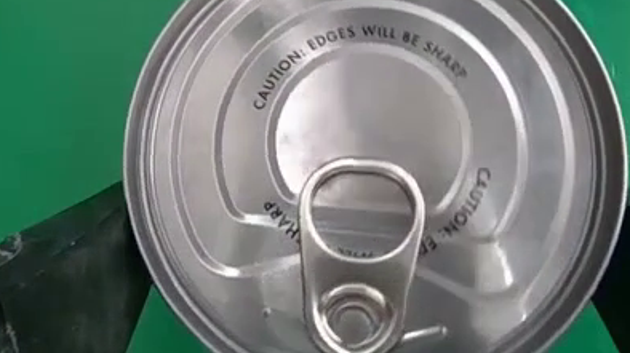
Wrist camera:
On the wrist camera, does the arm need to shift up or down to be pointed dead at the teal-sided tuna can?
Answer:
up
